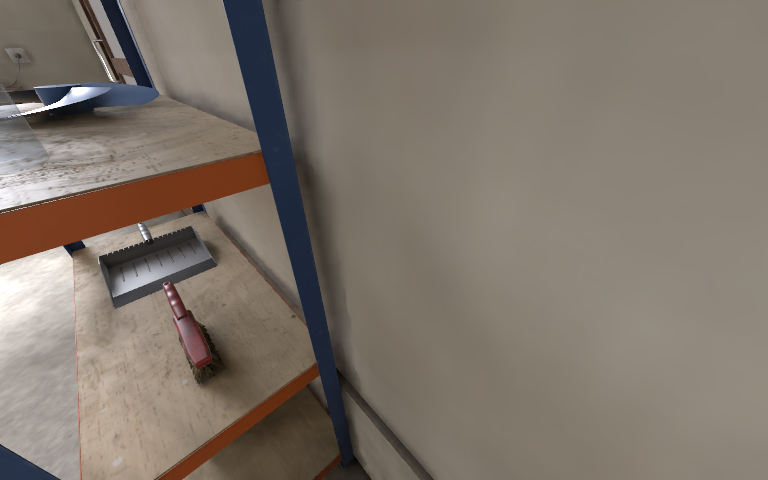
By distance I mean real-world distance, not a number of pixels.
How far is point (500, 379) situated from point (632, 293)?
160 mm

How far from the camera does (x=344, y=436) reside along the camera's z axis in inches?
31.02

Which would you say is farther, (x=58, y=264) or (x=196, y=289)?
(x=58, y=264)

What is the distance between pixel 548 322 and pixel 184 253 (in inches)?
39.85

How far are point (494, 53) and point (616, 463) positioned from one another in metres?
0.310

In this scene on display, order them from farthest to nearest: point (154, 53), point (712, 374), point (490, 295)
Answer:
1. point (154, 53)
2. point (490, 295)
3. point (712, 374)

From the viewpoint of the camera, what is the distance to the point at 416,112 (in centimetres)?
23.4

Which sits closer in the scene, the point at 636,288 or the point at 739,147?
the point at 739,147

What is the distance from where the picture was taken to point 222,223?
3.660 feet

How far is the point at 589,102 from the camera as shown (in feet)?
0.493

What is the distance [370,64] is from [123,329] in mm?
802

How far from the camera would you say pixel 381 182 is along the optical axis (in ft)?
0.991

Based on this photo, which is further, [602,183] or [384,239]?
[384,239]

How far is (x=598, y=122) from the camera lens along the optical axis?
15.1 cm

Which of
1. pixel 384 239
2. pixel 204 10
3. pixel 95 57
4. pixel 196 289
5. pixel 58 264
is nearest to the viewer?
pixel 384 239

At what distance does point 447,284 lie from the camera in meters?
0.289

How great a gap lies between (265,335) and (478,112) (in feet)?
2.055

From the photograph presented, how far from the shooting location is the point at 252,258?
95.6cm

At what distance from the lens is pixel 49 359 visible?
1214 mm

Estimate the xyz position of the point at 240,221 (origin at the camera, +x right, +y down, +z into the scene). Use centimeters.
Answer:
(-42.7, -5.5, 86.9)

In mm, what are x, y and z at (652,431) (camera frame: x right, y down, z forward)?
(179, 128, 194)

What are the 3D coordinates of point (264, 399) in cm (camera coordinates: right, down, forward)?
(-21.5, 28.7, 52.5)

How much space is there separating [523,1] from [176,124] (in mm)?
539
